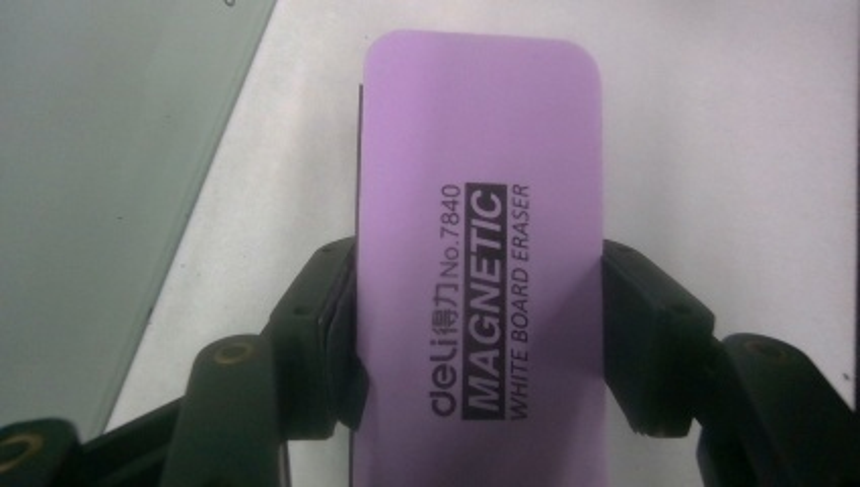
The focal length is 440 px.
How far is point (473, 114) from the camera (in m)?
0.084
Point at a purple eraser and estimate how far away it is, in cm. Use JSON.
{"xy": [481, 232], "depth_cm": 8.2}
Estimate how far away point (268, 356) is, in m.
0.066
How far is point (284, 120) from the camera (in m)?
0.131
